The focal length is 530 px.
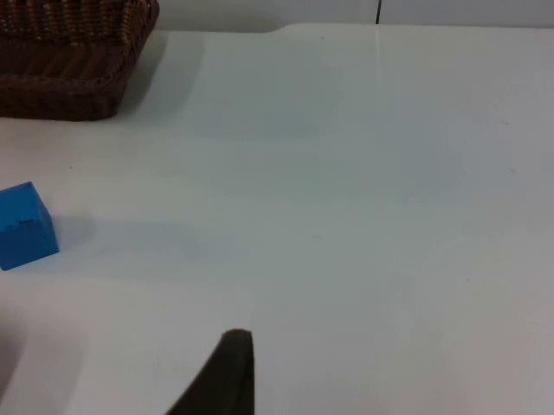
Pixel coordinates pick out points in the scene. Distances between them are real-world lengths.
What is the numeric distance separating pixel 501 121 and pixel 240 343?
0.564 m

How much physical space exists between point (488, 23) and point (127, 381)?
2.094 feet

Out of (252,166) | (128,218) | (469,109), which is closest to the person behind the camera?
(128,218)

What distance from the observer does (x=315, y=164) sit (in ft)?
1.806

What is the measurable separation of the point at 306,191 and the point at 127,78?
0.234 metres

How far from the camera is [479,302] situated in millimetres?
441

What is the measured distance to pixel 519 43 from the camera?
689 millimetres

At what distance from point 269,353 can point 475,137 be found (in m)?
0.335

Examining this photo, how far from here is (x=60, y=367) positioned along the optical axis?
0.410 meters

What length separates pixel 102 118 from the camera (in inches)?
23.44

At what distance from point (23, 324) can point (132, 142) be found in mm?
228

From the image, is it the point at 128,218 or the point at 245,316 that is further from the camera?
the point at 128,218

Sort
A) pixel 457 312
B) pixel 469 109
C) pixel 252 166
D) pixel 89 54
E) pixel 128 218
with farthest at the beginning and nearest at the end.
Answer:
pixel 89 54
pixel 469 109
pixel 252 166
pixel 128 218
pixel 457 312

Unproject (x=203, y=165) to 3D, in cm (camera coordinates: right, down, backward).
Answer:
(-7.6, -6.0, -55.2)

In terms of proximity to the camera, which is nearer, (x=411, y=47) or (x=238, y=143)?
(x=238, y=143)

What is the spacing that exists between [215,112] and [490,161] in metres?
0.304

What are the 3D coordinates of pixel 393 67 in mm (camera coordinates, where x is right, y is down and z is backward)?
(146, -194, -660)

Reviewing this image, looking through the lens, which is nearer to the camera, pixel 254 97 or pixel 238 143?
pixel 238 143

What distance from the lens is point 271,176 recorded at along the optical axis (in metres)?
0.539

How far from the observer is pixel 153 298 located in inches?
17.65

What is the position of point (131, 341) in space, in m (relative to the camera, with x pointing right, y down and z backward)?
(-0.116, 0.095, -0.423)

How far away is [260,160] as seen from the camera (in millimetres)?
556

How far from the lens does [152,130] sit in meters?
0.589
